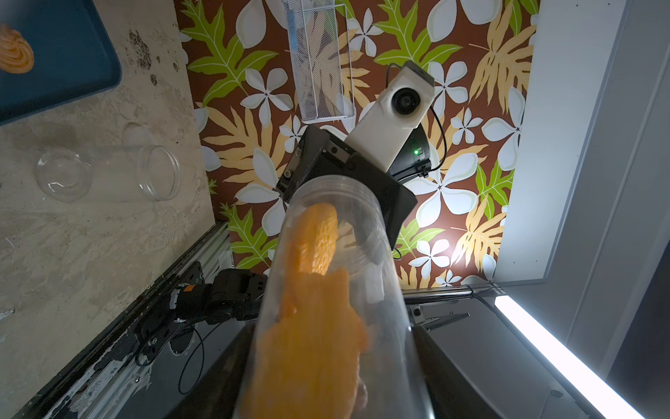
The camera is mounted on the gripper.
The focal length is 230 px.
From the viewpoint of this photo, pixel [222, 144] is 0.69 metres away.
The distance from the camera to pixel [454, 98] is 0.68 metres.
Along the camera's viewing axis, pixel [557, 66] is 0.68 metres out.
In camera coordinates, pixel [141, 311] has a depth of 0.39 metres.
